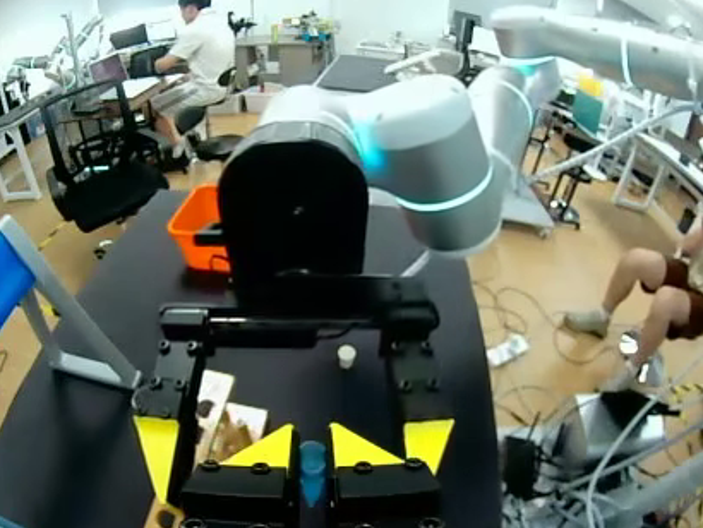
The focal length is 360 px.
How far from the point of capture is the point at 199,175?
2453mm

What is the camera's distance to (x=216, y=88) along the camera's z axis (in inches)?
85.89

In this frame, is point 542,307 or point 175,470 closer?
point 175,470

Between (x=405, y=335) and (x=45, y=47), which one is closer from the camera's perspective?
(x=405, y=335)

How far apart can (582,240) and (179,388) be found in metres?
2.794

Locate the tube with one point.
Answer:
(309,472)

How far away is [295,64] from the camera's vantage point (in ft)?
11.018

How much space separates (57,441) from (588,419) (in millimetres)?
1290

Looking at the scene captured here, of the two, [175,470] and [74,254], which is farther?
[74,254]

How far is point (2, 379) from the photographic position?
1004 mm

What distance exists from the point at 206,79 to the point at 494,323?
2292mm

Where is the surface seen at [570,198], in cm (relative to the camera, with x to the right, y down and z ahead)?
(159.7, -50.0, 228.2)

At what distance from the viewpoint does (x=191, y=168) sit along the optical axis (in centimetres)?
253.9

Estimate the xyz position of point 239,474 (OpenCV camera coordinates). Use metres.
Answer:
(-0.027, 0.052, 0.077)

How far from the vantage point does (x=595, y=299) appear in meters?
1.831

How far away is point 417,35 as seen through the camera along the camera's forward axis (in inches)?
165.41

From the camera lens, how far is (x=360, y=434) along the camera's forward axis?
404mm

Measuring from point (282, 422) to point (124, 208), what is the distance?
4.181 feet
